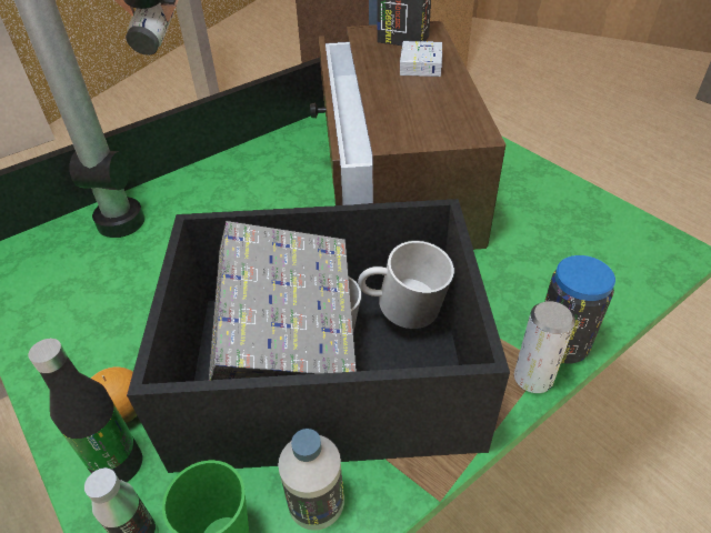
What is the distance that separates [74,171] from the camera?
3.149 ft

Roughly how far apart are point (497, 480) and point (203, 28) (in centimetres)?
183.2

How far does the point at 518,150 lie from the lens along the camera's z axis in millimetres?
1213

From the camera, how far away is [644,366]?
5.630 ft

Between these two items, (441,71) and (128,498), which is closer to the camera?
(128,498)

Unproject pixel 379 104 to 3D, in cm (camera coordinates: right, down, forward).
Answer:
(4.0, -26.8, 95.4)

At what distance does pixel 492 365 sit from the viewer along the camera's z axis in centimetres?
61.1

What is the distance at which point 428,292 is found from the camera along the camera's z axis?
0.76 m

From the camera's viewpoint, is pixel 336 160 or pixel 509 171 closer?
pixel 336 160

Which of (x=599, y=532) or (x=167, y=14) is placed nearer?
(x=167, y=14)

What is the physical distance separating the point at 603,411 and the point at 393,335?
1.03 m

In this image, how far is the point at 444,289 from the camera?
2.537 feet

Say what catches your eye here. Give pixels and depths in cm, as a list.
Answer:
- jar [147, 30]: 107.4 cm
- box [421, 59]: 101.4 cm
- bottle [118, 504]: 57.6 cm

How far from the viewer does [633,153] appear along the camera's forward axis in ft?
8.29

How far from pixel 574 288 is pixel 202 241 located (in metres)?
0.51

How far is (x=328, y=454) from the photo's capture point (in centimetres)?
60.5

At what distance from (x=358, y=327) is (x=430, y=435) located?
232 millimetres

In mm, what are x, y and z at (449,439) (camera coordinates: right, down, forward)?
(113, 208, 694)
